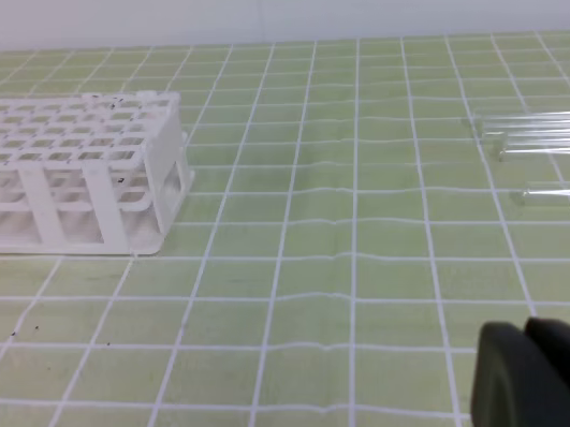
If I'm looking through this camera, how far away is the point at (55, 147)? 16.1 inches
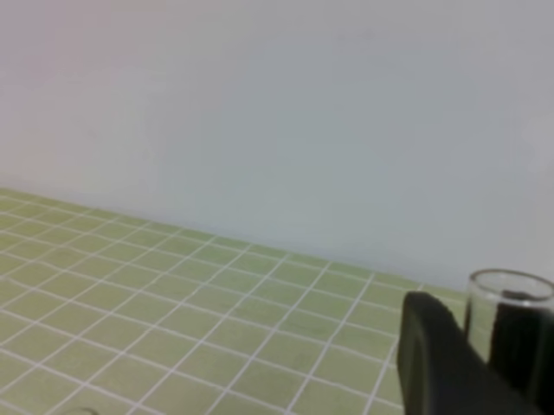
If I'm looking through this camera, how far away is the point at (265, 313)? 18.5 inches
